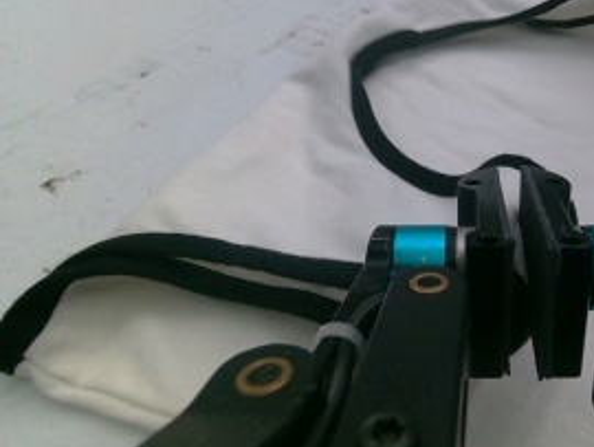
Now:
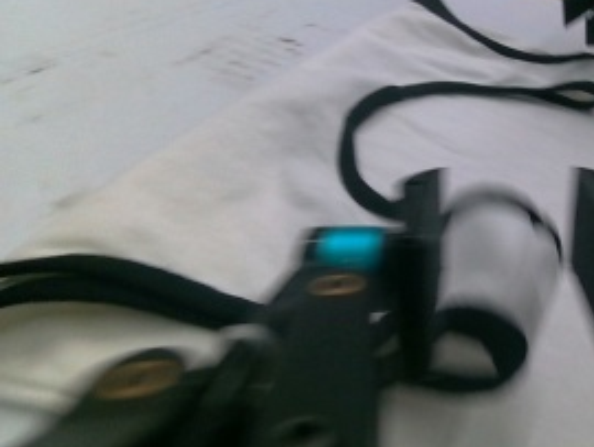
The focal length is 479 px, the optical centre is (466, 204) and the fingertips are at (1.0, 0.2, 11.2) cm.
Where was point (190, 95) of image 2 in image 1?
[276, 85]
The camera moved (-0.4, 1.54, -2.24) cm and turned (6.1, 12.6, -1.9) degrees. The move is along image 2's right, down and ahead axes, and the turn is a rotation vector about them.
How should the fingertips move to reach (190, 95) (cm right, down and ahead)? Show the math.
In image 1: (276, 85)
Lens distortion: small
Corrected for the turn = (276, 85) rotated by (-6.1, -12.6, 1.9) degrees = (150, 118)
Disparity in x = 150 - 190 = -40 px
Pixels from centre = 150 - 466 = -316 px
Depth = (focal length * move right - pixels from centre * move ahead) / disparity = (479 * (-0.4) - (-316) * (-2.24)) / (-40) = (-191.6 - 707.84) / (-40) = -899.44 / (-40) = 22.5 cm
Right of the camera: about -13.1 cm
Down from the camera: about -5.2 cm
From the fingertips = (right, down, depth) - fingertips = (-13.1, -5.2, 22.5) - (1.0, 0.2, 11.2) = (-14.1, -5.4, 11.3) cm
Between the fingers? no
